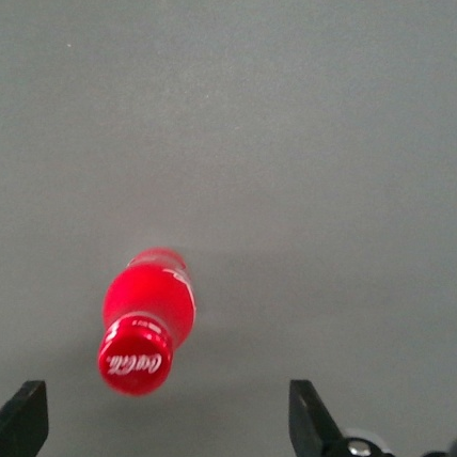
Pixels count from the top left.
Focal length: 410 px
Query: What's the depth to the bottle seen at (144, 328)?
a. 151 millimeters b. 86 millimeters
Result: a
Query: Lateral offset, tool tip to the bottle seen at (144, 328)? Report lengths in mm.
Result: left by 7 millimeters
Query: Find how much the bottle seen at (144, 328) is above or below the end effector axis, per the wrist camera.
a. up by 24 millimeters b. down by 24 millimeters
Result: a
